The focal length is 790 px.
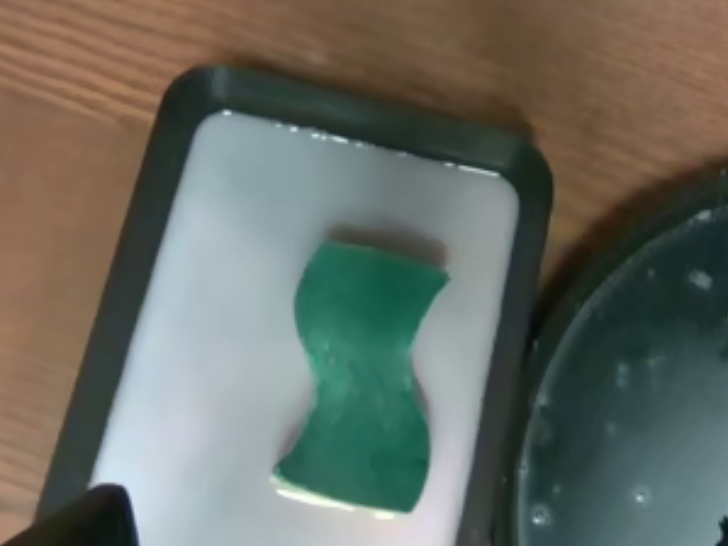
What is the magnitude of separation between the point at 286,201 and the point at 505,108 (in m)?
0.126

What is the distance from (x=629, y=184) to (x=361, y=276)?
6.17 inches

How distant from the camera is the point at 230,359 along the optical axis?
38.4cm

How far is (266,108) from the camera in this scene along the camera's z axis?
0.402 meters

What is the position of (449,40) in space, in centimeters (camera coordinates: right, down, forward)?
(4.7, -12.6, 42.2)

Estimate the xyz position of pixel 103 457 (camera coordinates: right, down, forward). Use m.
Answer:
(-0.117, 0.083, 0.372)

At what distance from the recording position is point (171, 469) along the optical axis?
0.374 metres

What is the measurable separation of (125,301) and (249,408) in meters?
0.076

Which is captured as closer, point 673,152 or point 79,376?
point 79,376

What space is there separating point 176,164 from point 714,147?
0.929ft

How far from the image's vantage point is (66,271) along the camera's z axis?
395 millimetres

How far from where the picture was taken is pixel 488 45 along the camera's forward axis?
0.422 meters

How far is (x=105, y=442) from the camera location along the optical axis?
0.373 m

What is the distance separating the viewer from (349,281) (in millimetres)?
364

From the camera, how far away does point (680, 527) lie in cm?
37.5

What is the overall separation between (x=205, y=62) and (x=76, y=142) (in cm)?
7.6

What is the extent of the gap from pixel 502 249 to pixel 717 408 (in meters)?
0.134

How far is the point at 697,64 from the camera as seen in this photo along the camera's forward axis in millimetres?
422

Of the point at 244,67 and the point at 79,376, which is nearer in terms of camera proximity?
the point at 79,376

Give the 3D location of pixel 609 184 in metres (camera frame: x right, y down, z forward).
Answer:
(0.131, -0.047, 0.409)
